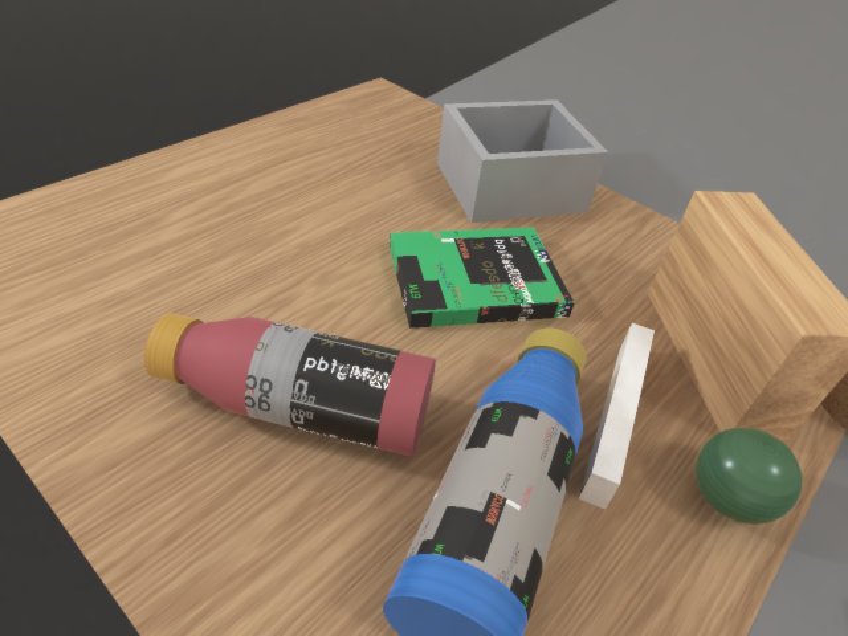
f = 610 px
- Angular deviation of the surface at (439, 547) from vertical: 58 degrees
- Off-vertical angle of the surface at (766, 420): 0 degrees
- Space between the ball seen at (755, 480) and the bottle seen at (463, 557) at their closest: 51 mm
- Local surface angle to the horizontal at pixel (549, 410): 16 degrees
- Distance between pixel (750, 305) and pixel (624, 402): 71 mm
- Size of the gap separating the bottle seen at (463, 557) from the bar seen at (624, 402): 8 mm
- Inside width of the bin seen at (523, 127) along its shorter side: 65 mm
